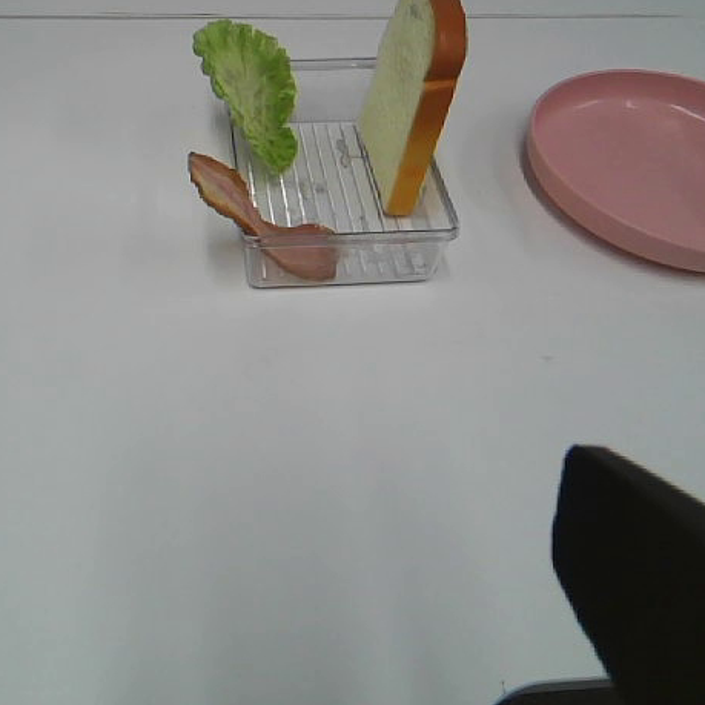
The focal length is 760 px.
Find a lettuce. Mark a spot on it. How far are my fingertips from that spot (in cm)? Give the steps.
Where the fingertips would meet: pixel (249, 503), depth ~ 12.1 cm
Lettuce: pixel (249, 91), depth ~ 55.5 cm
Forward = object depth - fingertip depth = 55.5 - 12.1 = 43.4 cm
Right of the fingertips ~ 0.0 cm
Down from the fingertips ~ -18.7 cm
Total distance = sqrt(forward**2 + right**2 + down**2) = sqrt(43.4**2 + 0.0**2 + (-18.7)**2) = 47.3 cm
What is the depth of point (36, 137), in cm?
57.5
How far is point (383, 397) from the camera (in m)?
0.43
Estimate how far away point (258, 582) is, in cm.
36.2
